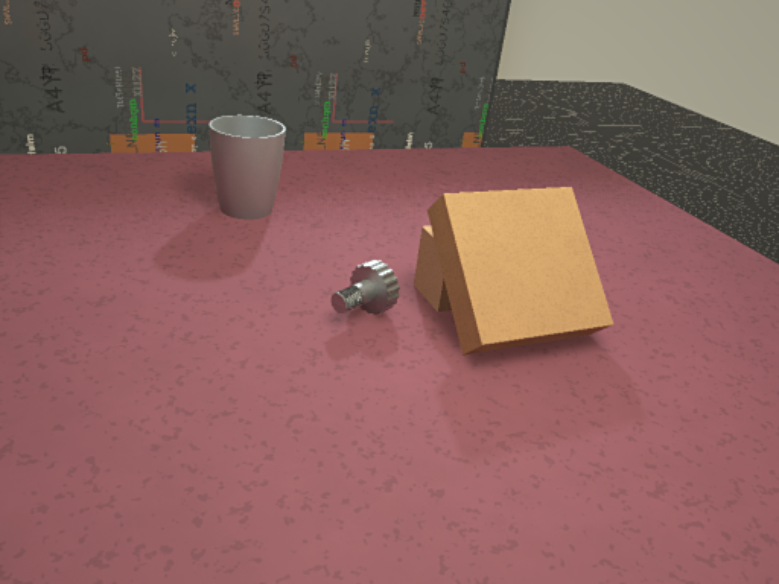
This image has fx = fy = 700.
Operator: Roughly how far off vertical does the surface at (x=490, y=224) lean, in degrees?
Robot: 48°
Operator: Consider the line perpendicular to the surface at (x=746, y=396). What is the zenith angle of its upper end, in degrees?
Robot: 0°
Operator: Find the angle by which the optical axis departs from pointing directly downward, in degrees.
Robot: 61°
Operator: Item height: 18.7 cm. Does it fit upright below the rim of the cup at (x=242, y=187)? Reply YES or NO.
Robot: NO
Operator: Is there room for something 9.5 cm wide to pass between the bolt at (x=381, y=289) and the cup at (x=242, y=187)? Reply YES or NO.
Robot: YES
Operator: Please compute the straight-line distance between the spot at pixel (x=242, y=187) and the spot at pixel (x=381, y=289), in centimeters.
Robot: 23.8 cm
